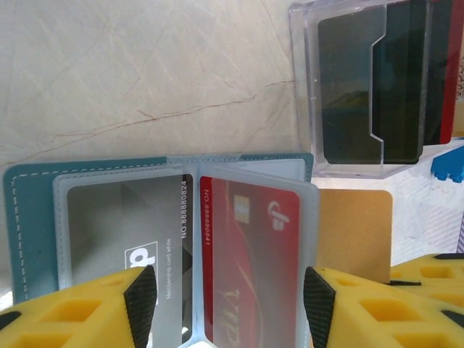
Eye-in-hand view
Ignoring sideways offset, the holder at (x=22, y=218) is ahead of the fingertips along the approach axis by 1.0cm.
Aiming the tool tip at the holder at (x=22, y=218) without moving forward requires 7.0cm to the left and 1.8cm up.
